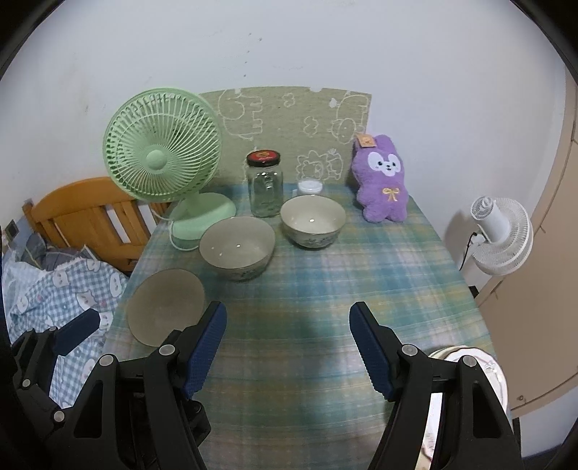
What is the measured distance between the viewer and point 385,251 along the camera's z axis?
43.2 cm

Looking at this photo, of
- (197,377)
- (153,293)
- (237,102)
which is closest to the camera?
(197,377)

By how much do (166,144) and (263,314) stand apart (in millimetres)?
305

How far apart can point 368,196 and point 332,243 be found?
0.491 feet

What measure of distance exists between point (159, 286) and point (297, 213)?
0.950ft

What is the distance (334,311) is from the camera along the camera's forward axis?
1.109ft

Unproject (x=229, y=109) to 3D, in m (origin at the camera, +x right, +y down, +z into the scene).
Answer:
(-0.139, -0.334, 0.448)

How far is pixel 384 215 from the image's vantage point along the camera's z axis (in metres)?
0.48

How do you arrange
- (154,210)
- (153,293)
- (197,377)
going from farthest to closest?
(154,210) > (153,293) > (197,377)

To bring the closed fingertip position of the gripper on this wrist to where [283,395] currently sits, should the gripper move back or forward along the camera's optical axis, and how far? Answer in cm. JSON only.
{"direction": "forward", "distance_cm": 11.6}

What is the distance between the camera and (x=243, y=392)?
24.6cm

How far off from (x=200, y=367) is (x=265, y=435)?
0.23m

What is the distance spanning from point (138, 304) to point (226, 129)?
443mm

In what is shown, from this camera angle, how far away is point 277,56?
0.36m

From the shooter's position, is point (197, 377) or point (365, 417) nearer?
point (197, 377)

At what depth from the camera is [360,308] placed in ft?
0.34

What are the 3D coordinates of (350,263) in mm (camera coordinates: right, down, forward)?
(121, 29, 412)

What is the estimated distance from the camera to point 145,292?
282mm

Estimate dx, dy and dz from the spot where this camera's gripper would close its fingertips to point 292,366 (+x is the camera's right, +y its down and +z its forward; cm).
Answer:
(0.6, 12.6, 14.6)

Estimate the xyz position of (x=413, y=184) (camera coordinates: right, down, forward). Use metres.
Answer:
(0.396, -0.199, 0.598)

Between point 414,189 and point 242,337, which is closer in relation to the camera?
point 242,337

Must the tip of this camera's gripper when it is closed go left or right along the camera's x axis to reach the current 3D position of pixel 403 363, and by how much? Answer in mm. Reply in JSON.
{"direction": "right", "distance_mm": 42}

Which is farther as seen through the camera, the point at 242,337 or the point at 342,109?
the point at 342,109

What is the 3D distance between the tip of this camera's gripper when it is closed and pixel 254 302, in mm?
236

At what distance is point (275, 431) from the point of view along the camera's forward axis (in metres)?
0.21

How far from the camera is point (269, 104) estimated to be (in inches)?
17.62

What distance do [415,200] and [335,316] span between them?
0.54 metres
